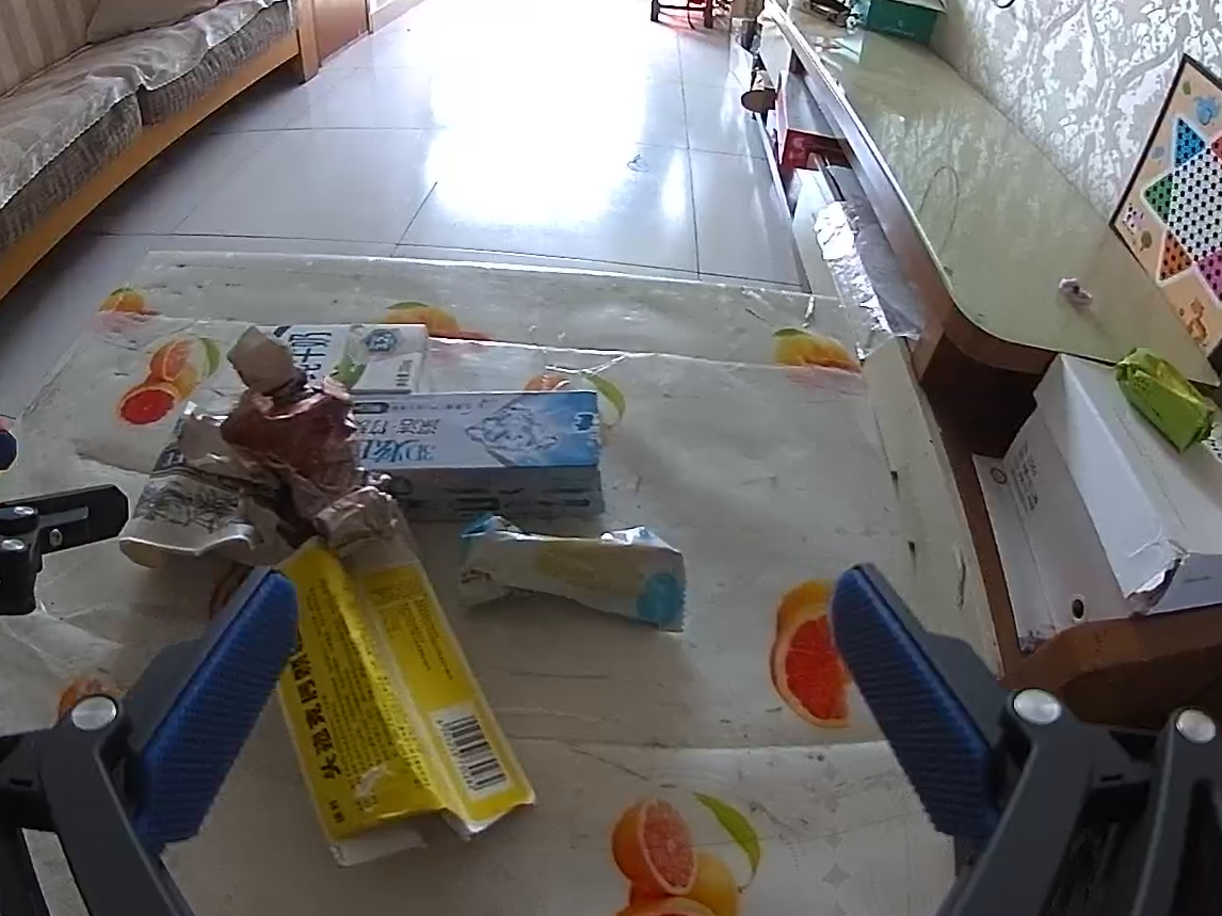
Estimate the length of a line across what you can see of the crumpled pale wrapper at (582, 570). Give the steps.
Physical span ≈ 9.3 cm
Edge pixels: (460, 555), (686, 583)
Span in pixels = √((686 - 460)² + (583 - 555)²) = 228 px
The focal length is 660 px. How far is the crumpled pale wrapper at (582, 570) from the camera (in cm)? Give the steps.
Depth = focal length × physical span / span in pixels = 660 × 9.3 / 228 = 26.9 cm
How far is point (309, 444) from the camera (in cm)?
23.1
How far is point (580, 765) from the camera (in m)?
0.214
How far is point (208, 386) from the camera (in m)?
0.347
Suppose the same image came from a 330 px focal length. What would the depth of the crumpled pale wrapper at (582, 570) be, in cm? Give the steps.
Depth = focal length × physical span / span in pixels = 330 × 9.3 / 228 = 13.5 cm
